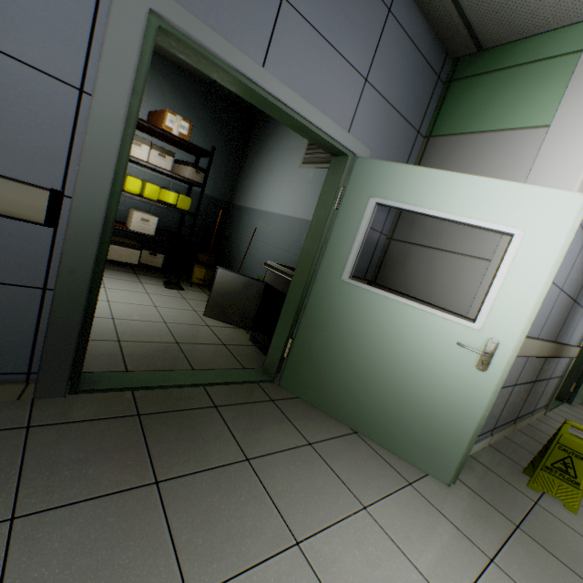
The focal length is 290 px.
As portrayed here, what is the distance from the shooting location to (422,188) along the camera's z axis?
207 centimetres

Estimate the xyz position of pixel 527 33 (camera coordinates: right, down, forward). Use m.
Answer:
(1.78, -1.94, 2.19)

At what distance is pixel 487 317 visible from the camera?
1896 mm

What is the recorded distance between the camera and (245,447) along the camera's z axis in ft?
5.84

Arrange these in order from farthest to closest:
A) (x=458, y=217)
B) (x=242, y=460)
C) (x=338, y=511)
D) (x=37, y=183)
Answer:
(x=458, y=217) → (x=242, y=460) → (x=338, y=511) → (x=37, y=183)

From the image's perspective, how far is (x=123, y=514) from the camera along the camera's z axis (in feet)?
3.93

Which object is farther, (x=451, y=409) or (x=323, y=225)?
(x=323, y=225)

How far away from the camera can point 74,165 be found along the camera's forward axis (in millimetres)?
1424

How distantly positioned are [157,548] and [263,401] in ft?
4.12

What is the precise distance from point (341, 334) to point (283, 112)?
1659 mm

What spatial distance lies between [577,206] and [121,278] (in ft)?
16.0

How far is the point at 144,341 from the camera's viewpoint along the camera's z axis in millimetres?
2658

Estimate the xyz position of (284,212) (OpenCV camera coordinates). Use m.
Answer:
(-0.10, -1.16, 4.30)

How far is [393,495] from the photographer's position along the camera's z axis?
179cm

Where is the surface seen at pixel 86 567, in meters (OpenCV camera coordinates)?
(-0.70, 0.95, 1.00)

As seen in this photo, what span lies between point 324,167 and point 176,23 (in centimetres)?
252

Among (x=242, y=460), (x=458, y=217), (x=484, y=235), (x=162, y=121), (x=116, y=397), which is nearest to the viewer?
(x=242, y=460)

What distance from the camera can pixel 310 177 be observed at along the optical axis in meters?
3.97

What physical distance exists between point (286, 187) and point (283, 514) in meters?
3.96

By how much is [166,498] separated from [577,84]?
3461 mm

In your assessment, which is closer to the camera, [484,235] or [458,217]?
[458,217]

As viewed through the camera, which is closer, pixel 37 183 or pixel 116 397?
pixel 37 183

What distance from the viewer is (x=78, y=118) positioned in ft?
4.53
